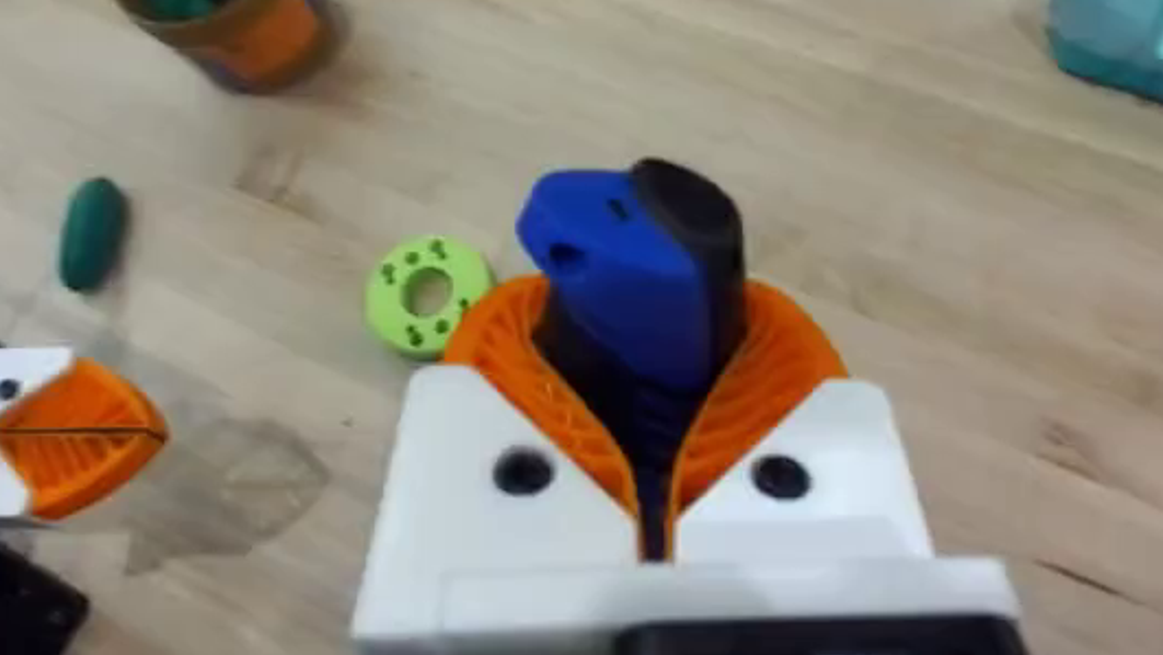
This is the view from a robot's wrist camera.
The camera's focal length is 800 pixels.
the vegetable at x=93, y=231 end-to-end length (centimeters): 9
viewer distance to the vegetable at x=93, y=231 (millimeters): 597
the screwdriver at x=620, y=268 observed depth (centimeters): 14
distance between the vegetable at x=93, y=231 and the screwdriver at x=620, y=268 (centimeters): 61
